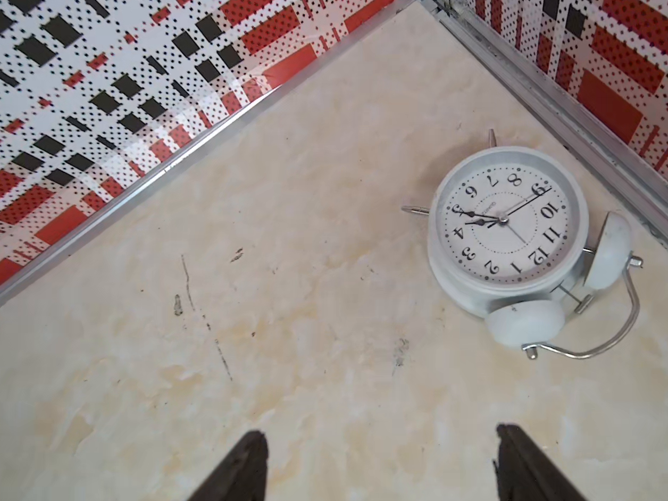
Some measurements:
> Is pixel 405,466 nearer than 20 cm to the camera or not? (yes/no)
No
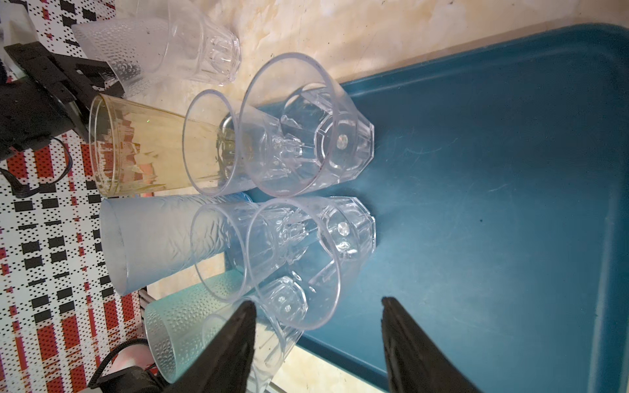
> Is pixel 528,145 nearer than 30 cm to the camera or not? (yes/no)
Yes
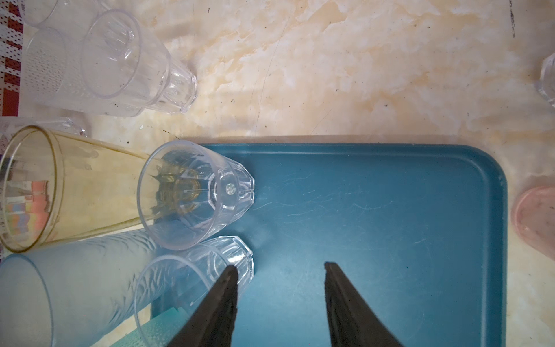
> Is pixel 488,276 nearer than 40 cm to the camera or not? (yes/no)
Yes
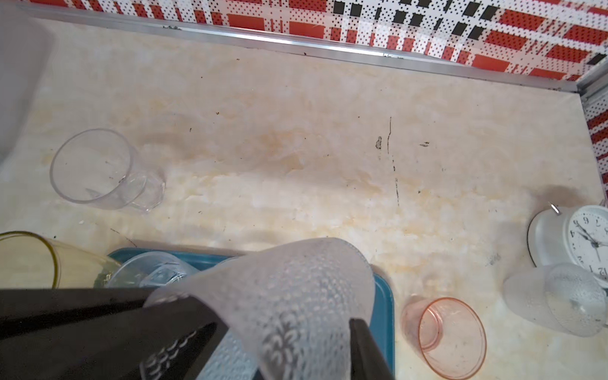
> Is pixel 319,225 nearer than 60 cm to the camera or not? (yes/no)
Yes
